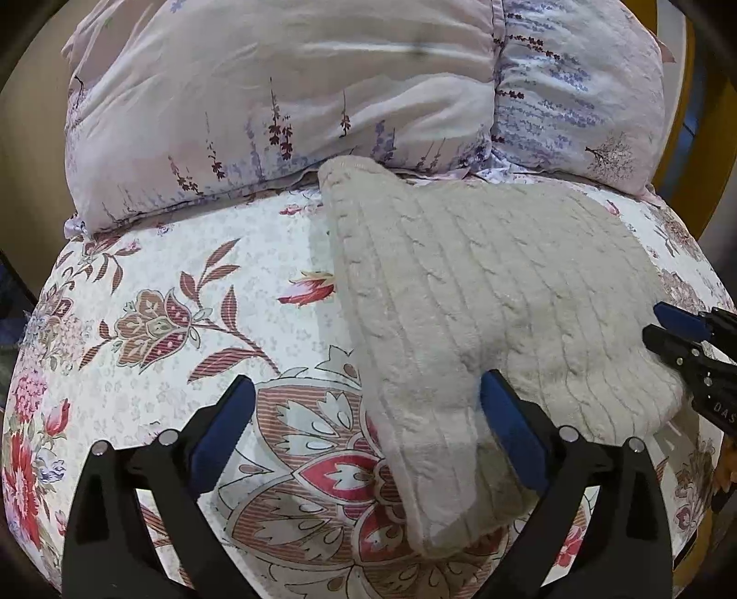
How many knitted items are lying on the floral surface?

One knitted item

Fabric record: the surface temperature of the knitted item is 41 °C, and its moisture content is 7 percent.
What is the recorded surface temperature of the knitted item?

The recorded surface temperature of the knitted item is 41 °C.

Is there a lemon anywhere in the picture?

No, there is no lemon in the picture.

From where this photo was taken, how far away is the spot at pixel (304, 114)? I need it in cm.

Approx. 19.6 cm

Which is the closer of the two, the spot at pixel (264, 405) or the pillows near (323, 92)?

The spot at pixel (264, 405)

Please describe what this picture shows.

A beige cable-knit item lies on a floral-patterned surface in front of pale pillows with a plant print, while black gripper jaws with blue pads reach in from the edges.

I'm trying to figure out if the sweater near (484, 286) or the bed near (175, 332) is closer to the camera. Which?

The sweater

